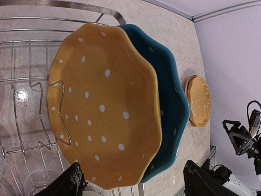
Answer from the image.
distance camera to point [115, 165] = 0.14 m.
point [210, 55] rearward offset from point [120, 136] = 0.51 m.
nearest to cam (the yellow plate at [104, 106]|point [30, 15]) = The yellow plate at [104, 106].
point [212, 45] depth (from camera) = 0.62 m.
point [7, 71] camera range = 0.17 m.
